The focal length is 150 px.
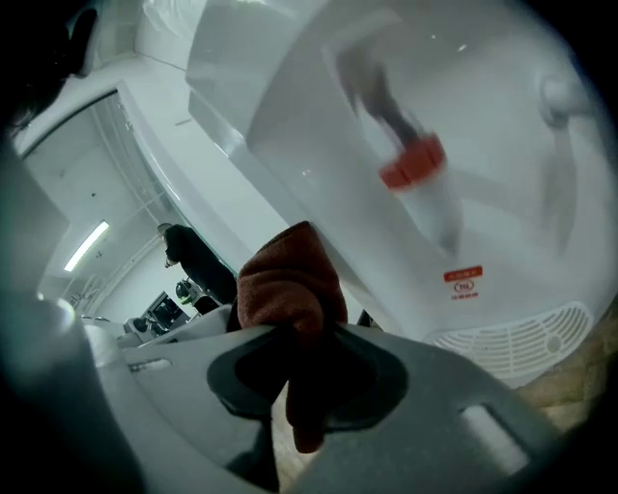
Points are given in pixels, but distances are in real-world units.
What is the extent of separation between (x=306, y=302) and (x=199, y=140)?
0.783m

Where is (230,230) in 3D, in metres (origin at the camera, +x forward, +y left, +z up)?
(0.474, 0.283, 0.068)

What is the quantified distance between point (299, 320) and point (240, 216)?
0.504m

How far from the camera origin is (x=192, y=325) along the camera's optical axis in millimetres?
95

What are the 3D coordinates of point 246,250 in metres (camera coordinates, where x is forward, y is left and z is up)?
(0.490, 0.226, -0.004)

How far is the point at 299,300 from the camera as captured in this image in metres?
0.097

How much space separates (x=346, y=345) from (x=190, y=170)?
2.278ft

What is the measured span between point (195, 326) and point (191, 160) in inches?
25.65

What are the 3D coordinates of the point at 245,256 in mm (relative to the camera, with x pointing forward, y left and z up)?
(484, 227, -24)

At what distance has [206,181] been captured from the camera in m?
0.453

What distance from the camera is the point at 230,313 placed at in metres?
0.123

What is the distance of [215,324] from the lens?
109 mm

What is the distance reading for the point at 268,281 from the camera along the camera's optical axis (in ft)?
0.340

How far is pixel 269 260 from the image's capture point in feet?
0.351

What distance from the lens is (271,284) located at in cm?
10.2

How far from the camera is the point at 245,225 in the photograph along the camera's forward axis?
1.647 feet
